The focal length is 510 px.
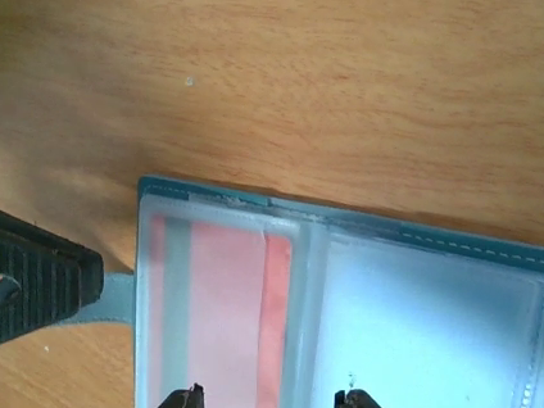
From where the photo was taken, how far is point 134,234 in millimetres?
197

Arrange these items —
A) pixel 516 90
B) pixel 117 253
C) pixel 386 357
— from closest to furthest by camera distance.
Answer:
pixel 516 90
pixel 386 357
pixel 117 253

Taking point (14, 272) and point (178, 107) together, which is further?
point (178, 107)

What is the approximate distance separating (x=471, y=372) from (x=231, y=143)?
9.9 centimetres

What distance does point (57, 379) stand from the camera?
0.24 metres

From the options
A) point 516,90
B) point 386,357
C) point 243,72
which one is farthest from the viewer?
point 243,72

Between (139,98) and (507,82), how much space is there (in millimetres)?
124

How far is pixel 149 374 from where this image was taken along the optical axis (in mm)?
187

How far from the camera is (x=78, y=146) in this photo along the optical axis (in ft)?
0.69

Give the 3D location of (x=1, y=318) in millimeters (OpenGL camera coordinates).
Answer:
(-70, -30, -127)

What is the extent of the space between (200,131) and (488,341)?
0.360ft

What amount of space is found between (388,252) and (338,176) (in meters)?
0.03

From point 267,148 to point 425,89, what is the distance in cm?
5.1

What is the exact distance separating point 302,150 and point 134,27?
8.3 cm

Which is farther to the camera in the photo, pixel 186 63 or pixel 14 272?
pixel 186 63

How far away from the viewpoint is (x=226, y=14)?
163 millimetres

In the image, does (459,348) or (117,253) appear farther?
(117,253)

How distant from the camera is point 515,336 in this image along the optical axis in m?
0.12

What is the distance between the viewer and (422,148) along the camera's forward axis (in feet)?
0.44

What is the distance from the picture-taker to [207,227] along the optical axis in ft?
0.55

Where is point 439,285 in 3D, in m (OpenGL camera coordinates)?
(0.044, -0.021, -0.131)

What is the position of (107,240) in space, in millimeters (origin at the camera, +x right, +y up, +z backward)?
(-68, -15, -206)

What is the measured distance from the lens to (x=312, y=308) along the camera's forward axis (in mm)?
149
